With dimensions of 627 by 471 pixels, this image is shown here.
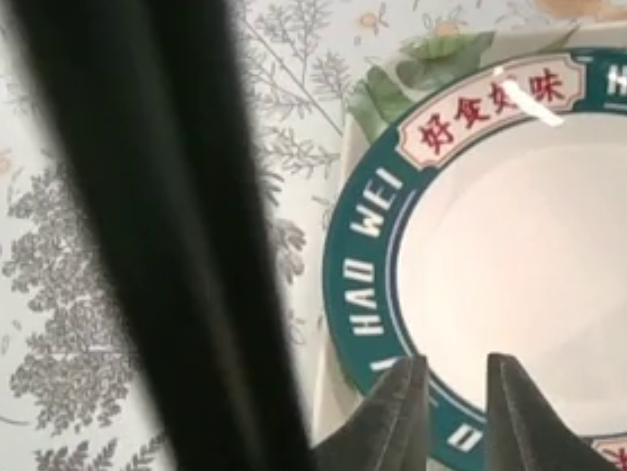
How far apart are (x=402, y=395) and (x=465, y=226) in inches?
9.69

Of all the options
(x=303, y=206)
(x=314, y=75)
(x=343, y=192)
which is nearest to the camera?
(x=343, y=192)

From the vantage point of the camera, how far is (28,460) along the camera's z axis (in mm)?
370

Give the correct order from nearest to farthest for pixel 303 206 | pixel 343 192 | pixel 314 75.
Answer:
pixel 343 192, pixel 303 206, pixel 314 75

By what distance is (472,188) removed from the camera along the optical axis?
368 millimetres

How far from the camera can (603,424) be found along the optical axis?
0.971 feet

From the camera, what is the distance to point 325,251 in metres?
0.35

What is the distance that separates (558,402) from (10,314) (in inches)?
9.58

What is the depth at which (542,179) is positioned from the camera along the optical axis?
0.36 meters

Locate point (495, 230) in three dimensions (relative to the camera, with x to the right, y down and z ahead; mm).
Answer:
(74, -2, 353)

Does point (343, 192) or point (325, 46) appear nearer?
point (343, 192)

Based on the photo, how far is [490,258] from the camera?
1.139 ft

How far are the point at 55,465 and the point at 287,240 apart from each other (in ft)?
0.42

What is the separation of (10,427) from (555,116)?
0.856 feet

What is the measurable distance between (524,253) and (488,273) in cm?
1.7

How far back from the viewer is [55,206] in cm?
44.1

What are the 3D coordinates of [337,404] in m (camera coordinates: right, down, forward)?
(0.010, 0.064, 0.337)

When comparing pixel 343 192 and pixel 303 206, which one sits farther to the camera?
pixel 303 206

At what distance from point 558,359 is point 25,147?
0.949 ft

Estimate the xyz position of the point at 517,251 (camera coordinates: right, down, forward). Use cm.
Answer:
(8.1, 0.6, 34.6)

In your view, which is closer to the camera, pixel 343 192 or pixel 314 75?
pixel 343 192

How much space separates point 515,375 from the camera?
0.417ft

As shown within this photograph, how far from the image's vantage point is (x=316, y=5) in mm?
473
